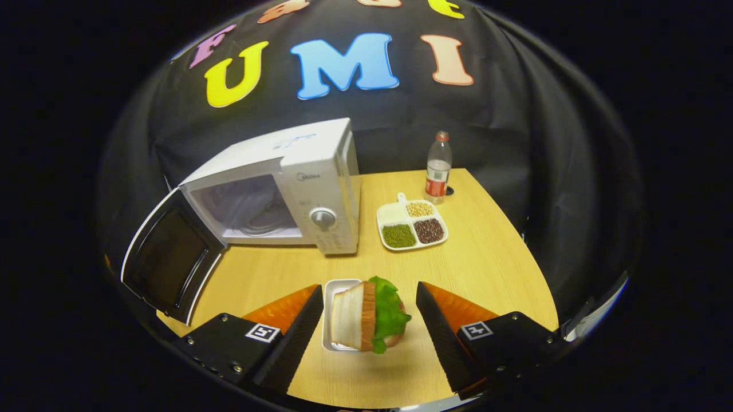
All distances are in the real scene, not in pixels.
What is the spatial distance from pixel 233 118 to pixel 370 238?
2.325 feet

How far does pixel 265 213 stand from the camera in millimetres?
476

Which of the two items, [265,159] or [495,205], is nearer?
[265,159]

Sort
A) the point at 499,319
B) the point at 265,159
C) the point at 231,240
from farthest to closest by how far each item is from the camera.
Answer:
1. the point at 231,240
2. the point at 265,159
3. the point at 499,319

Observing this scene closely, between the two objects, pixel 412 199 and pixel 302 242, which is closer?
pixel 302 242

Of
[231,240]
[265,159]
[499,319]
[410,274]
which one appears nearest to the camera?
[499,319]

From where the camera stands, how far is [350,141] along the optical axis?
432 millimetres

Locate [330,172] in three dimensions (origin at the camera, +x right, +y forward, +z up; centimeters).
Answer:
(-5.2, 24.8, 6.0)

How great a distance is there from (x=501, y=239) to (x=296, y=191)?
18.67 inches

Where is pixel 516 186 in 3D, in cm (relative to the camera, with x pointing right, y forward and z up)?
(71.4, 66.5, 12.7)

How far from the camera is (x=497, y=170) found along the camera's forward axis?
660 millimetres

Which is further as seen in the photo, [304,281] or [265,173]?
[304,281]

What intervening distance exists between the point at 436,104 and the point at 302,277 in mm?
724

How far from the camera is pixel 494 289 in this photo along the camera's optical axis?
273 mm

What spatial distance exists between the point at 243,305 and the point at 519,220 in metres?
1.154

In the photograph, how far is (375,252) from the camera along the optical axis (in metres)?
0.397

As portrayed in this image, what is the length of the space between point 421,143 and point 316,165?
1.673ft

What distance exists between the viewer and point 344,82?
464mm

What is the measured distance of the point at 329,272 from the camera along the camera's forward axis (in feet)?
1.202

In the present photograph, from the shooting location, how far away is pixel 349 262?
15.04 inches

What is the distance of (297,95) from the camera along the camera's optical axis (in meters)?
0.478

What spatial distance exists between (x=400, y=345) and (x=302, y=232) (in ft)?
1.067

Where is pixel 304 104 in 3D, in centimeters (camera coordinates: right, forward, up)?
(-21.7, 50.4, 41.1)
